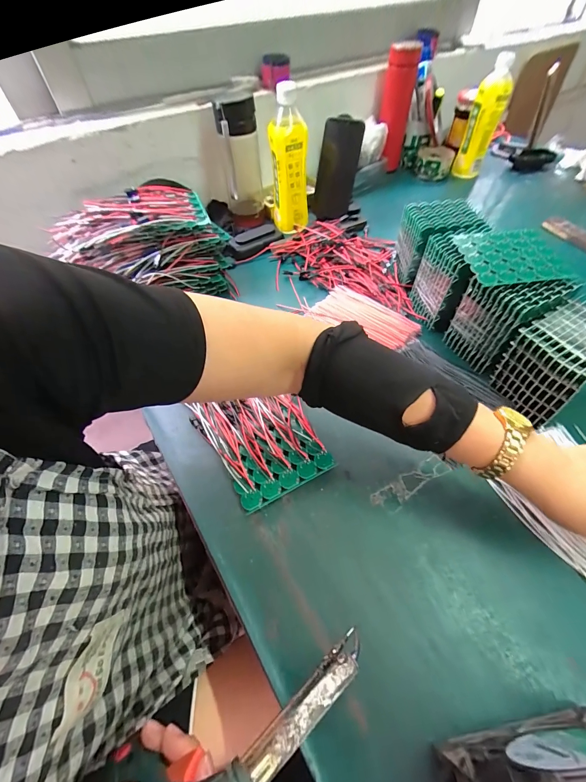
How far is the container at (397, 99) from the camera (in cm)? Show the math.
Endpoints: (412, 40), (387, 172)
Real span ≈ 28.2 cm
Span in the image = √((412 − 387)² + (172 − 40)²) = 134 px
Focal length ≈ 320 px
Depth = focal length × real span ÷ span in the image = 320 × 28.2 ÷ 134 = 67.3 cm
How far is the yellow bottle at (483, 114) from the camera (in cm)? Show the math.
Endpoints: (508, 50), (465, 179)
Real span ≈ 28.8 cm
Span in the image = √((508 − 465)² + (179 − 50)²) = 136 px
Depth = focal length × real span ÷ span in the image = 320 × 28.8 ÷ 136 = 67.8 cm
